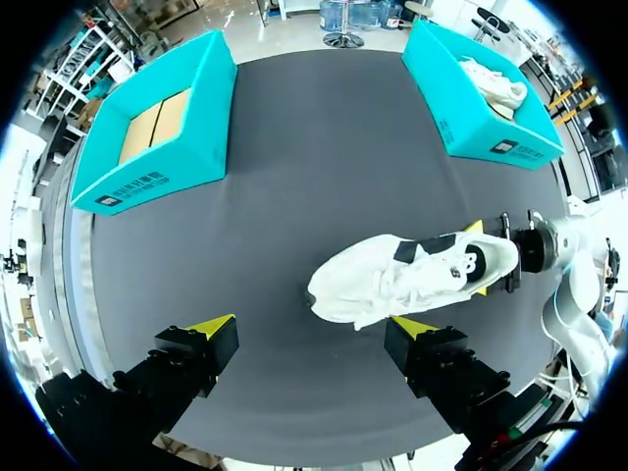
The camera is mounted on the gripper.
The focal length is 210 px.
The depth of the spot at (387, 141) is 30.6 cm.
The straight-line distance between the spot at (300, 165) and the spot at (387, 141) is 15.2 cm.
The spot at (300, 165) has a depth from the camera of 30.8 cm.
The camera is separated from the spot at (409, 229) by 29.3 cm.
The spot at (401, 405) is at a depth of 26.8 cm.
The range from the camera to the spot at (325, 266) is 26.2 cm.
